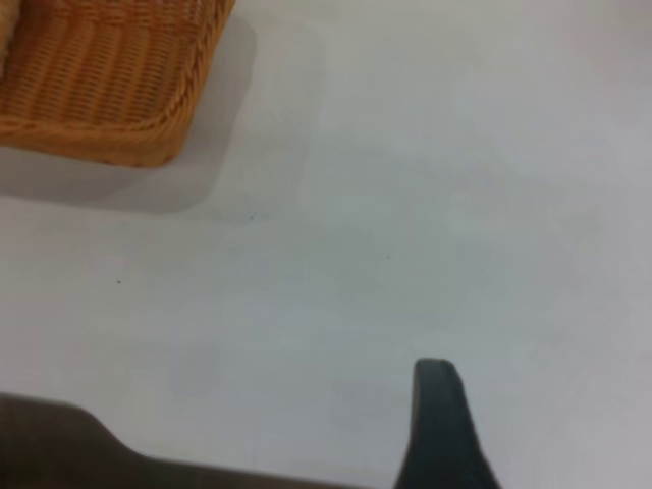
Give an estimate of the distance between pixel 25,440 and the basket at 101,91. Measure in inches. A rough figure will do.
Roughly 10 in.
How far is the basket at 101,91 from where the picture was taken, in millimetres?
Roughly 491 mm.
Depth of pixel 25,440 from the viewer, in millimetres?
Looks like 385 mm.
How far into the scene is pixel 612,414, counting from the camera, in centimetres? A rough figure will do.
42 cm from the camera.
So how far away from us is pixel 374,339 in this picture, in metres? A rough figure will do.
Estimated at 0.43 m.
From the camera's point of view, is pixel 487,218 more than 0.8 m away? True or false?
False
